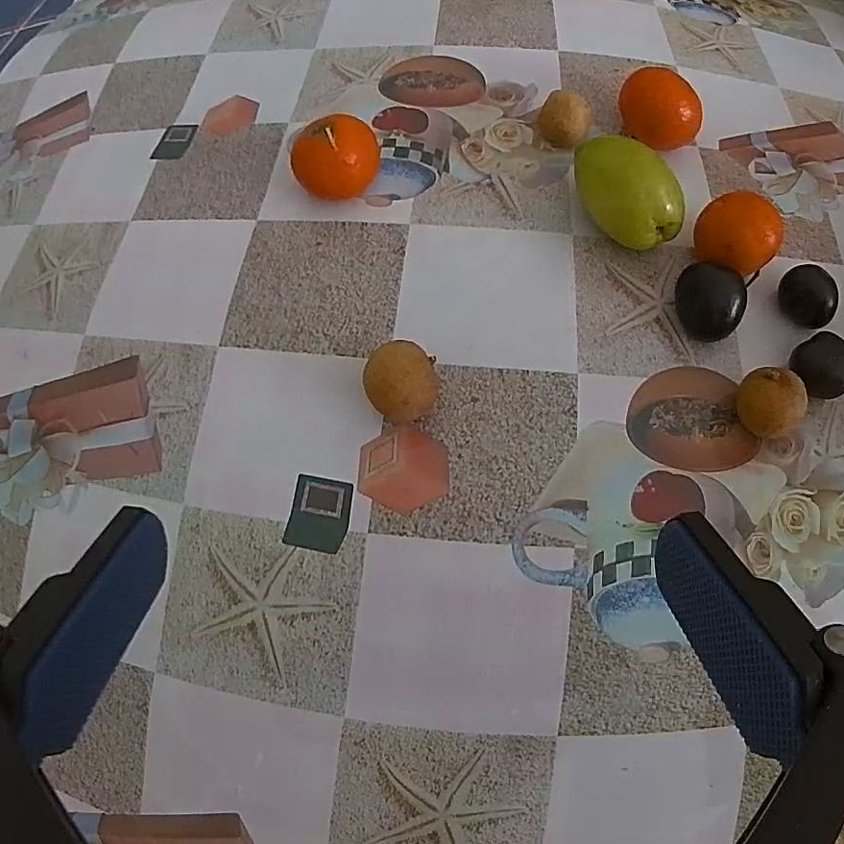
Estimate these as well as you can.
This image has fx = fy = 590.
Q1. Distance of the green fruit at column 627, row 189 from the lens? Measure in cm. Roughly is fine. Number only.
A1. 20

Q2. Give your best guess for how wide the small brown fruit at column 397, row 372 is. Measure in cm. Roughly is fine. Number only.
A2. 2

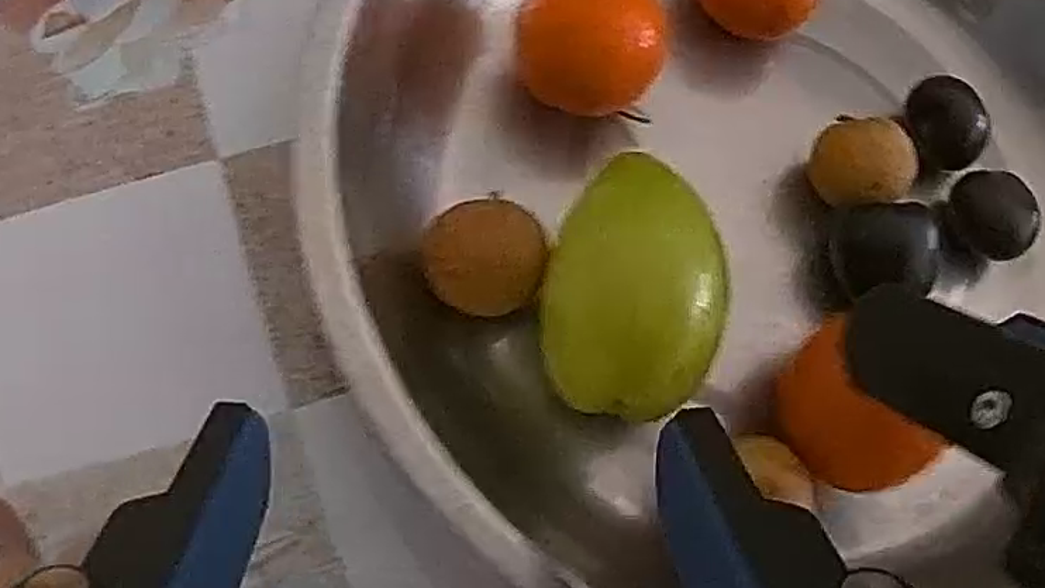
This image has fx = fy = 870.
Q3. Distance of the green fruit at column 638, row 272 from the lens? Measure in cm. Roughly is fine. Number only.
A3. 16

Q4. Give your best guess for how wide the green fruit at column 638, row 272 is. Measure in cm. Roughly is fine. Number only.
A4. 4

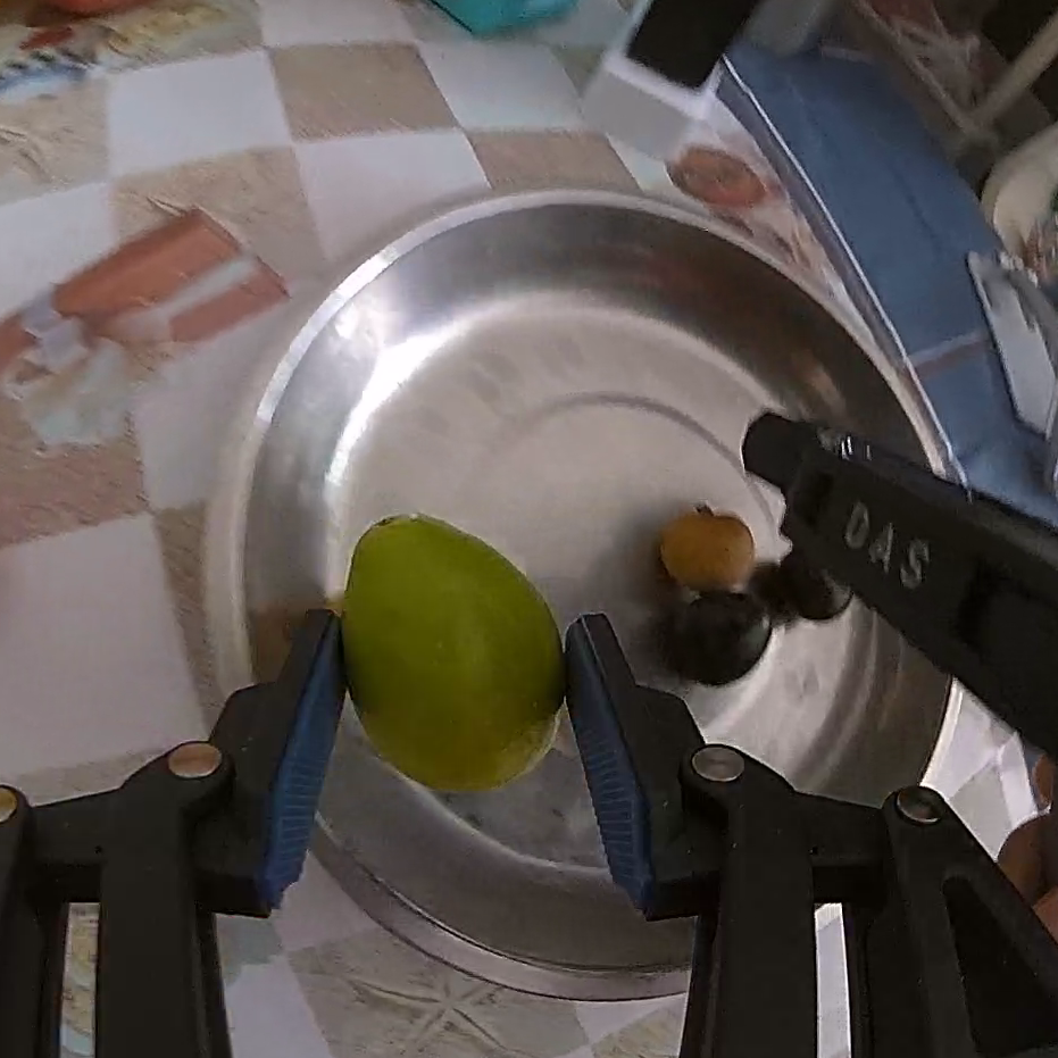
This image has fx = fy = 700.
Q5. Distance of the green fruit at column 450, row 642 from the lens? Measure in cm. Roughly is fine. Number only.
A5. 10

